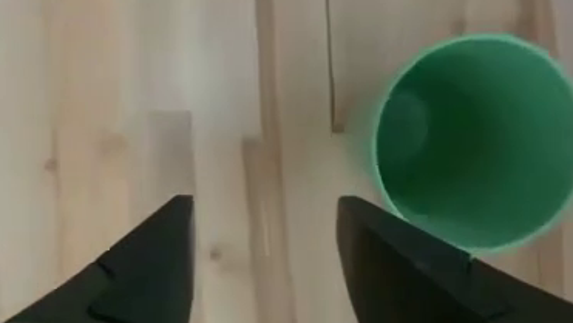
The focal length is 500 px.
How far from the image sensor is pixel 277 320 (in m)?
0.335

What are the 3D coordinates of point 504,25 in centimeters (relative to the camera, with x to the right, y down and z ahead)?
(13.5, -8.6, 32.5)

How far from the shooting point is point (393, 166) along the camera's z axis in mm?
327

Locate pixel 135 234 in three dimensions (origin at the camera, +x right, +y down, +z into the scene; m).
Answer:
(-0.025, 0.012, 0.082)

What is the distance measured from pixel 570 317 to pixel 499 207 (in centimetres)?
18.2

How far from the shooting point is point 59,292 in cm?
6.2

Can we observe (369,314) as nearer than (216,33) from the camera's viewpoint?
Yes

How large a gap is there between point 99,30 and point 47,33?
34mm

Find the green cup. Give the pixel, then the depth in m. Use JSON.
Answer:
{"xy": [484, 141], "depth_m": 0.283}

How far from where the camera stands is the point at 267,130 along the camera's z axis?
319 millimetres

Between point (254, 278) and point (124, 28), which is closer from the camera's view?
point (124, 28)

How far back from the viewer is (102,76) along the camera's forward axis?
305 mm

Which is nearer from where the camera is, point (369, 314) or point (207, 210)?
point (369, 314)

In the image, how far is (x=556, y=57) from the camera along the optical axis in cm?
33.1

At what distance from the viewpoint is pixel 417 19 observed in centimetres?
32.0

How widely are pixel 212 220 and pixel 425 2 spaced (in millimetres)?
192

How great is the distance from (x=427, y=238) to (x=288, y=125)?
234 millimetres

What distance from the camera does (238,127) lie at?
0.317 meters
